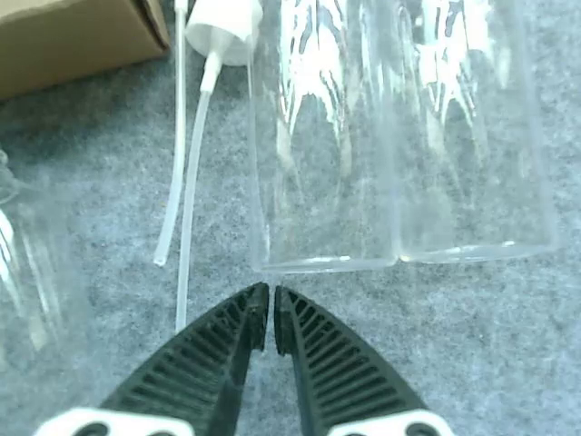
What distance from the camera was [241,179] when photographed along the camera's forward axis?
0.469 feet

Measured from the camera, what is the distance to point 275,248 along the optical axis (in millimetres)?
139

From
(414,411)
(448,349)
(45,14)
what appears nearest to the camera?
(414,411)

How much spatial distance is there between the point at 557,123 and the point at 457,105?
3.5cm

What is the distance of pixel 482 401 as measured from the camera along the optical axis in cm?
13.1

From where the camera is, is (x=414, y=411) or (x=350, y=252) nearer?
(x=414, y=411)

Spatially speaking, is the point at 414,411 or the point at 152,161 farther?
the point at 152,161

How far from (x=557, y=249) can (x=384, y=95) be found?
7.9 cm

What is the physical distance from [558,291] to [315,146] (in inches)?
3.72

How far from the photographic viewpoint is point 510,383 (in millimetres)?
132

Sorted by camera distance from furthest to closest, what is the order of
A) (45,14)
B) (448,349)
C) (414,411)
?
(448,349) > (45,14) > (414,411)

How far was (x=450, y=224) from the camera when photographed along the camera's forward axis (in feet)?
0.457

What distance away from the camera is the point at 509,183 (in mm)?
141

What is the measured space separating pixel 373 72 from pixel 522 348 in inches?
4.17

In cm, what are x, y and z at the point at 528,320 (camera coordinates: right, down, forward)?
(7.4, 3.3, 13.4)

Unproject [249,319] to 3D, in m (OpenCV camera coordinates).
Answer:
(-0.014, 0.027, 0.108)

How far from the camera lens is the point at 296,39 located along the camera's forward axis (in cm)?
15.0

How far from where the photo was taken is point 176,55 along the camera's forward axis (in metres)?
0.151

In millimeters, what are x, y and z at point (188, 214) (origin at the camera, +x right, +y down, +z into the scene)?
(-39, -1, 141)

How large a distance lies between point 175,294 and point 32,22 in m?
0.090

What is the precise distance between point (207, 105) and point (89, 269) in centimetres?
6.9

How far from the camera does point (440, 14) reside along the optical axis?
15.0 centimetres
